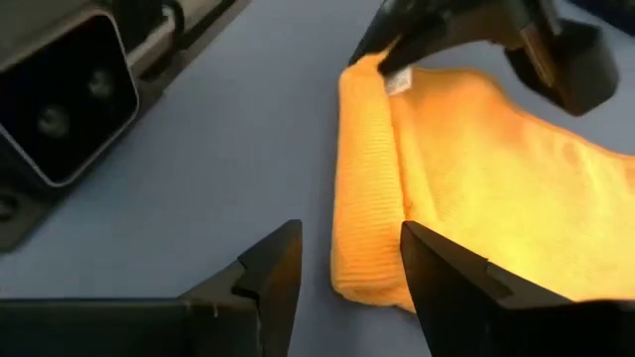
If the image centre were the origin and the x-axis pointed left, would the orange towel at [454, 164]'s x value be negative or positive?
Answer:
Negative.
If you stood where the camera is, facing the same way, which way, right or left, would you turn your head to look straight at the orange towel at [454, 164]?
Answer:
Right.
